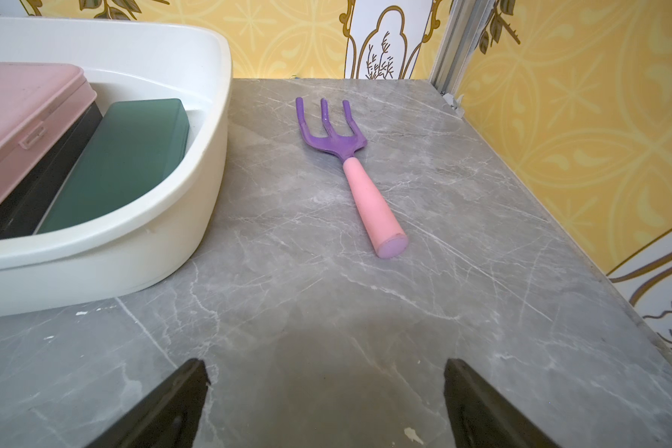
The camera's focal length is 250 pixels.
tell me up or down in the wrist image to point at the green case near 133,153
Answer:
The gripper, to aim squarely at the green case near 133,153, must move in the image up.
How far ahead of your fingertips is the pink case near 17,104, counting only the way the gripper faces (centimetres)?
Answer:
Measured along the approach axis, the fingertips are short of the pink case near 17,104 by 15.1 cm.
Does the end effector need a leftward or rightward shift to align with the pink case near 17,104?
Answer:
Relative to the gripper, the pink case near 17,104 is on the left.
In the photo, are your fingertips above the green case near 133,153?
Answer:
No.
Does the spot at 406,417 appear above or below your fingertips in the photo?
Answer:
The spot at 406,417 appears below the fingertips in the photo.
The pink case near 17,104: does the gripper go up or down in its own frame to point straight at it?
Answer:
In the gripper's own frame, the vertical direction toward the pink case near 17,104 is up.
